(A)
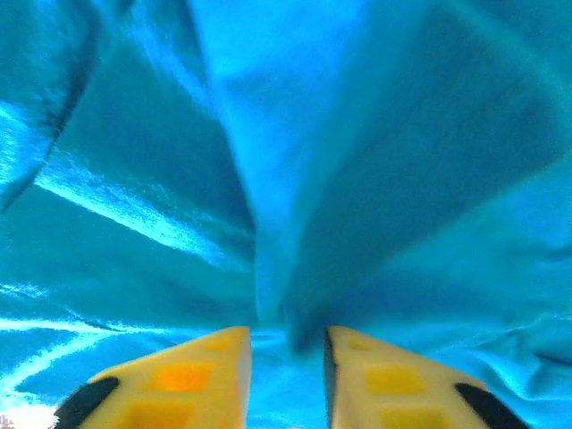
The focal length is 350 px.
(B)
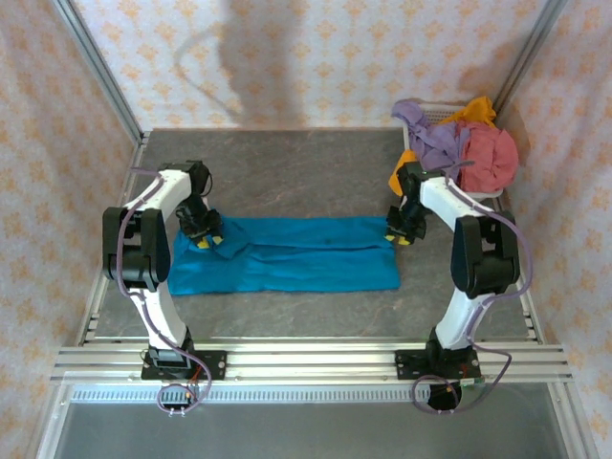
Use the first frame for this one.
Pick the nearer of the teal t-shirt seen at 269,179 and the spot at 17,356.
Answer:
the teal t-shirt seen at 269,179
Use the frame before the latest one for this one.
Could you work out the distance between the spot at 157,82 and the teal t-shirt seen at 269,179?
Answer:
37 millimetres
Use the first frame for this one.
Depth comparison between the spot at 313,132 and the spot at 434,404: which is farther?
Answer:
the spot at 313,132
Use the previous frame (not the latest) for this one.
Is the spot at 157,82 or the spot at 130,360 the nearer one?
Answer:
the spot at 157,82
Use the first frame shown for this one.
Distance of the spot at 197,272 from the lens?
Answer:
123 millimetres
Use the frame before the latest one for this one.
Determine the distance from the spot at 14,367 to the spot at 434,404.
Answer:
168 millimetres
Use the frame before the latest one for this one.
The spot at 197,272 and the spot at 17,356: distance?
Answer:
88 millimetres
